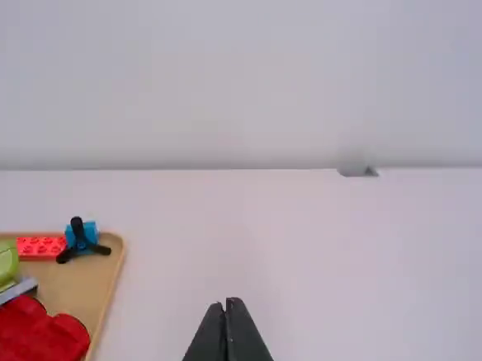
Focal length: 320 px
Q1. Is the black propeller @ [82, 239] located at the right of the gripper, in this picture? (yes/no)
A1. no

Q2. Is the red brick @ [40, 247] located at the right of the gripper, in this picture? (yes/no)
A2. no

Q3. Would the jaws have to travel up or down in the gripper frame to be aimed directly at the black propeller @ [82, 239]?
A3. down

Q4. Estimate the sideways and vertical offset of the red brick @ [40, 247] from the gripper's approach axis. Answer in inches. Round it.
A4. 8 in left; 5 in down

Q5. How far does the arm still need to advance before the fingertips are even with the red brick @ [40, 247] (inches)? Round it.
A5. 9 in

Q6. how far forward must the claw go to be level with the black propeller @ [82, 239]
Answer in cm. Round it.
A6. 24 cm

